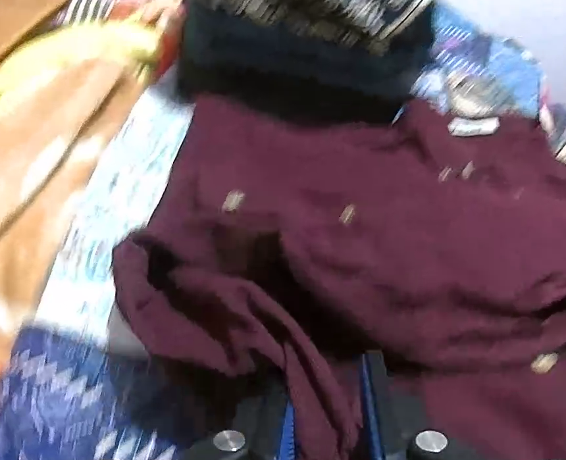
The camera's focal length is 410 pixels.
### Using depth, how far is the spot at pixel <205, 87> from the spot at pixel <432, 316>?
A: 0.084 m
B: 0.160 m
C: 0.575 m
D: 0.303 m
D

### please estimate depth for the spot at pixel <117, 234>
A: 0.288 m
B: 0.157 m
C: 0.086 m
A

### Work out how far the spot at pixel <359, 184> is from the camera's viewpoint.
A: 0.679 m
B: 1.353 m
C: 0.341 m
C

### For this image, determine the depth of the spot at pixel <363, 105>.
A: 0.147 m
B: 0.292 m
C: 0.207 m
D: 0.411 m
D

### which one is more distant the spot at pixel <205, 87> or the spot at pixel <437, 64>
A: the spot at pixel <437, 64>
B: the spot at pixel <205, 87>
A

### What's the distance to the spot at pixel <432, 316> from the camera position?
A: 0.453 m
B: 0.219 m
C: 0.106 m
D: 0.051 m
B

### The spot at pixel <262, 168> — depth?
A: 0.204 m
B: 0.330 m
C: 0.866 m
D: 0.535 m
B

